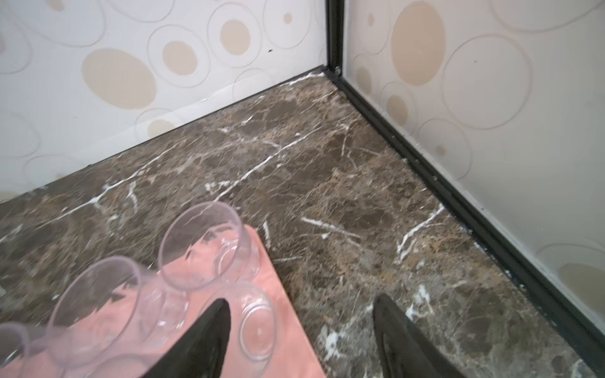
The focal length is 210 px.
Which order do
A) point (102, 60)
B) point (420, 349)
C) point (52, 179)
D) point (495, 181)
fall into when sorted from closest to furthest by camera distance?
point (420, 349), point (495, 181), point (102, 60), point (52, 179)

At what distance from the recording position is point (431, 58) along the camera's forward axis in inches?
11.98

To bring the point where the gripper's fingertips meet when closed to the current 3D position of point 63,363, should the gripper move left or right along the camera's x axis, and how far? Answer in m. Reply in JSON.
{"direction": "left", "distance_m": 0.193}

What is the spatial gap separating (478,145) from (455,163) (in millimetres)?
48

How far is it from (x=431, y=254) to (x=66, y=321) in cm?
38.1

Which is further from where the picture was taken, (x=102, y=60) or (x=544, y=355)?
(x=102, y=60)

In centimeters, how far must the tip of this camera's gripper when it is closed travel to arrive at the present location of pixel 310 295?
17.6

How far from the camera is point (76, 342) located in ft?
0.63

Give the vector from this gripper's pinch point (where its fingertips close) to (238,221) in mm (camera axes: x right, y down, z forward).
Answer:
(-63, -18, 117)

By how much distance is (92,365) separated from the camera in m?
0.17

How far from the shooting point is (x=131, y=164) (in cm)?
41.3

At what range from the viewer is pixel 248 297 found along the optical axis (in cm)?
25.9

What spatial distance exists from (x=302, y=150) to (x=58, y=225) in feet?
1.43

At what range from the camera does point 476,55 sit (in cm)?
25.2

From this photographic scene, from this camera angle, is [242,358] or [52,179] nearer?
[242,358]

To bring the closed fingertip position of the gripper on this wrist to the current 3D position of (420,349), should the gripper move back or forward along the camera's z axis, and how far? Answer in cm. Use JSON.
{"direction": "back", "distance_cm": 3.0}

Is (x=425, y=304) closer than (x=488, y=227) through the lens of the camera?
Yes

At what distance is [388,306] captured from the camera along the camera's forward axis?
8.3 cm

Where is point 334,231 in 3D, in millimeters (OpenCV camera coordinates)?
(44, 56, 290)

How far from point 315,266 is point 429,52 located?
12.75 inches

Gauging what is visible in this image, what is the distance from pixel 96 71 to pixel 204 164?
23.3 centimetres

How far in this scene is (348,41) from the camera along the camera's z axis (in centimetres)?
46.8

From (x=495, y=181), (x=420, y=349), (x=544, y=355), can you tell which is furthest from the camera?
(x=495, y=181)

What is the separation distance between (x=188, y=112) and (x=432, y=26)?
47.2 centimetres

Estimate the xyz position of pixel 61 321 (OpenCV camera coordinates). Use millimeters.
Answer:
(-219, 114, 192)

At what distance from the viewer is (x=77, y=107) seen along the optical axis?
0.39 m

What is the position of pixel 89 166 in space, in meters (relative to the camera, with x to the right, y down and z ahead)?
(-0.431, -0.039, 0.430)
